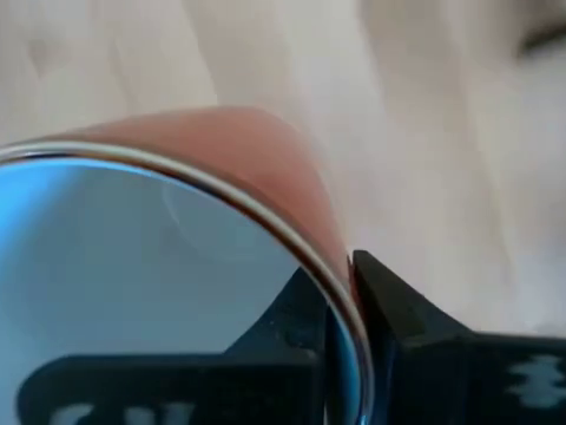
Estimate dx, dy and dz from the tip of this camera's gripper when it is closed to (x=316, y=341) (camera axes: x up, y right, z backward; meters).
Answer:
(-0.002, -0.008, 0.048)

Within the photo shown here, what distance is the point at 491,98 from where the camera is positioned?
0.745ft

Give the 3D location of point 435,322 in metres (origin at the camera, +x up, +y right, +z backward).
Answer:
(-0.020, 0.027, -0.068)

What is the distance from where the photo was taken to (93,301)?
0.403ft

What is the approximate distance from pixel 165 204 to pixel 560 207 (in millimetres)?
235

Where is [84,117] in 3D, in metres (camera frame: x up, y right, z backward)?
(0.057, -0.120, -0.233)

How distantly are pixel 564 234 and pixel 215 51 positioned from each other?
0.800 feet

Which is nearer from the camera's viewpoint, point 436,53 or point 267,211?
point 267,211

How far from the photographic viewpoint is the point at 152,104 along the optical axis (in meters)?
0.231

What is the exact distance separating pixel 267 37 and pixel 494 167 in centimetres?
15.9

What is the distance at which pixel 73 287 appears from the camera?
12.0 cm

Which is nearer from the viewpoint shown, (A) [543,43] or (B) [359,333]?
(B) [359,333]

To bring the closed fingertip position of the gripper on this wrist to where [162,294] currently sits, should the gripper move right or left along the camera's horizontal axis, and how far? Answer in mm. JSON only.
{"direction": "left", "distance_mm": 56}

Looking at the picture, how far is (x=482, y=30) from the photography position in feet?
0.731

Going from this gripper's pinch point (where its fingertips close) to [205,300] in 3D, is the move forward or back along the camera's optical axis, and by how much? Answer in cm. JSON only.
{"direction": "forward", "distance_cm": 2.9}

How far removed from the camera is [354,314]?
6.9 centimetres

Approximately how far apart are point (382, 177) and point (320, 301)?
6.74 inches

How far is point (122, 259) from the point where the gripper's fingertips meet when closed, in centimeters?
7.2

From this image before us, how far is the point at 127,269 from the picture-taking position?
0.434 ft

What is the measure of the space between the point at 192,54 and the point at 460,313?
231 millimetres

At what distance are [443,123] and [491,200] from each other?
0.056 meters

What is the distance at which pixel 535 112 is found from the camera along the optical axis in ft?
0.745

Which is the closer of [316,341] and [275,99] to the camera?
[316,341]

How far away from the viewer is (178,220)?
149 millimetres

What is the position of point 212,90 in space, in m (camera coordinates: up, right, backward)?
(0.073, -0.042, -0.230)
